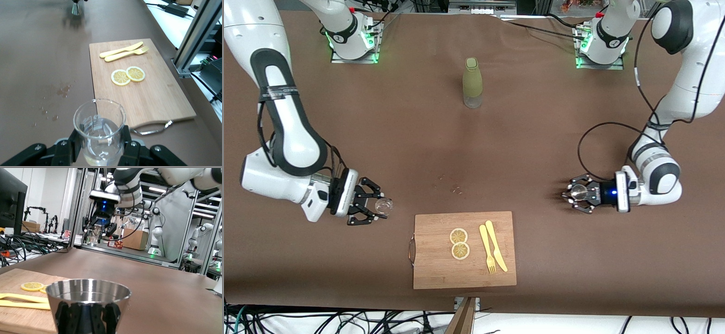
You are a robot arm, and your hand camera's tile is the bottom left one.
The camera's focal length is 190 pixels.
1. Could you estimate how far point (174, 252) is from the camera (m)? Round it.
2.54 m
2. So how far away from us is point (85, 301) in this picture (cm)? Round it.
9 cm
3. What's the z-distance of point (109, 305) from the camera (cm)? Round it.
10 cm
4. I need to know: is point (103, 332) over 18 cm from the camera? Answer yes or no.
No
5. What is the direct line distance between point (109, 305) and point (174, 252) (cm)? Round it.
258 cm
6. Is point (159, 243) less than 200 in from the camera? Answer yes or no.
Yes
